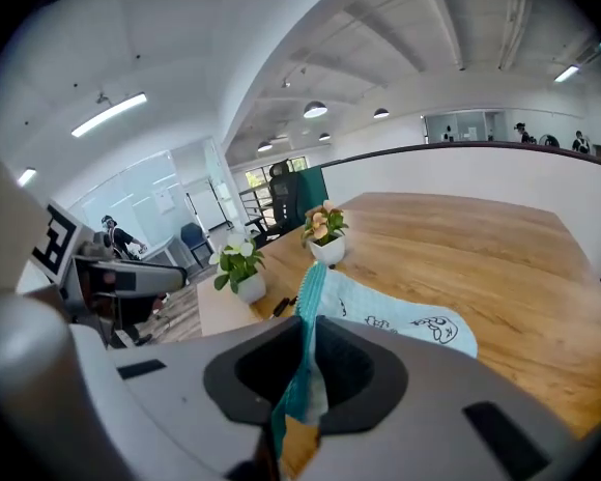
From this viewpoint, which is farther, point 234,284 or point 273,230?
point 273,230

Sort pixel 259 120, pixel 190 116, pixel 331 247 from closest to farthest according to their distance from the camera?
pixel 331 247
pixel 190 116
pixel 259 120

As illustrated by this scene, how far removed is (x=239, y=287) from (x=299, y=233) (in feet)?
1.175

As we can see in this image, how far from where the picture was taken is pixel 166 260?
2396 mm

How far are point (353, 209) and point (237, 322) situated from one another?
62.8 cm

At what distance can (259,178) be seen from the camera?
4927 mm

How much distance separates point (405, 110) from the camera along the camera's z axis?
3456mm

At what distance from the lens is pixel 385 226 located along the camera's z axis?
18.47 inches

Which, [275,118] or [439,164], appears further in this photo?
[275,118]

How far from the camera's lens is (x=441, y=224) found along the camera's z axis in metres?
0.375

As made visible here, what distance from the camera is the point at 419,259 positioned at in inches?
11.66

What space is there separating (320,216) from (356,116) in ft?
21.939

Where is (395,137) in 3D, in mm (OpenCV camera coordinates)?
(3249, -3596, 4297)

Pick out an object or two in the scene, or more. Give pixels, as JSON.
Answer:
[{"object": "pencil pouch", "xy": [388, 314]}]

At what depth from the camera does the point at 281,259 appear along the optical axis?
48.2 centimetres

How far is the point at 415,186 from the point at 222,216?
13.309 feet

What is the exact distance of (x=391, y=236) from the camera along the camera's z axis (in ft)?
1.347

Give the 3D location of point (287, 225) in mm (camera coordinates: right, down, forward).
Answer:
(-131, -152, 1573)
